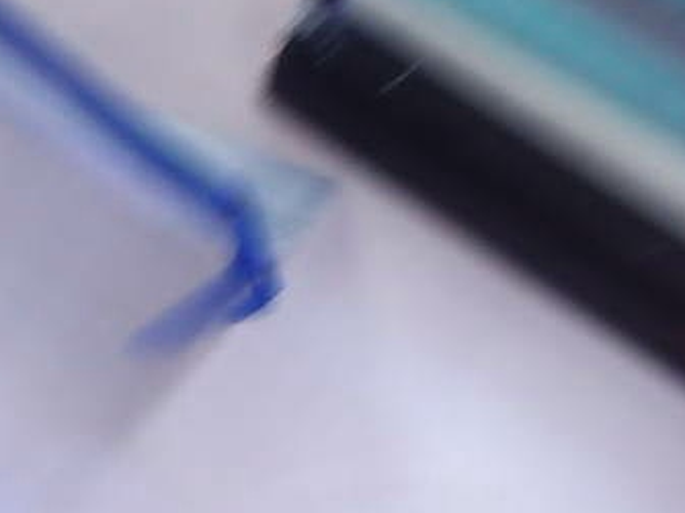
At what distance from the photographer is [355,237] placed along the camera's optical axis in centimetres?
43.9

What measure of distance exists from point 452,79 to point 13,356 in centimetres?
22.8

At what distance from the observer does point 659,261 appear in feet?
1.323

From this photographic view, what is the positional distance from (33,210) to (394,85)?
176 mm

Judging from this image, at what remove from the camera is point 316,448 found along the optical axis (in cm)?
40.3

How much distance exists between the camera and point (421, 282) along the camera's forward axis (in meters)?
0.434

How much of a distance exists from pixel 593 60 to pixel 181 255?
19.3 cm

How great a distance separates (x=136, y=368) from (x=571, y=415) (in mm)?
193

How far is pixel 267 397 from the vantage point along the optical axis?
0.409 meters

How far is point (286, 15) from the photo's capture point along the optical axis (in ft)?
1.566

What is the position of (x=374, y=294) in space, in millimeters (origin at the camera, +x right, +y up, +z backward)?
(14, -17, -430)

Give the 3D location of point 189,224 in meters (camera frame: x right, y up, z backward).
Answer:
(-0.072, 0.015, -0.434)

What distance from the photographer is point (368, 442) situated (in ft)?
1.331

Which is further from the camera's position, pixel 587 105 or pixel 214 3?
pixel 214 3

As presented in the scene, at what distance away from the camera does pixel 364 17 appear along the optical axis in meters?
0.419

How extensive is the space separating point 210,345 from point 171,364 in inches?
0.76

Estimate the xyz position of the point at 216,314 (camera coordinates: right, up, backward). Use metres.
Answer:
(-0.057, -0.026, -0.420)

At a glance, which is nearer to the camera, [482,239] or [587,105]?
[587,105]

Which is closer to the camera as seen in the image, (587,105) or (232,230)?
(587,105)

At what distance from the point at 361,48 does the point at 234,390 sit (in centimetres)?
16.1

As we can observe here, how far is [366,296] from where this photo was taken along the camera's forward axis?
0.429m
